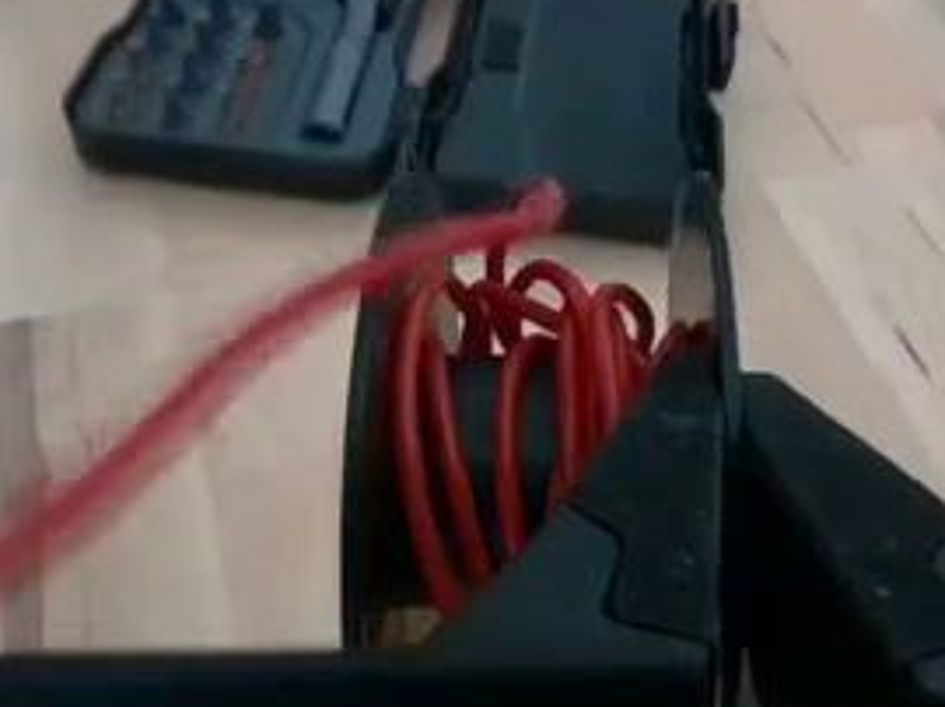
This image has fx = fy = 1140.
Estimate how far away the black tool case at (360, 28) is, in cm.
35.6
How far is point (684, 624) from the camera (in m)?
0.061
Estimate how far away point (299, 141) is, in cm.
31.7
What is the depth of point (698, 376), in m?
0.102
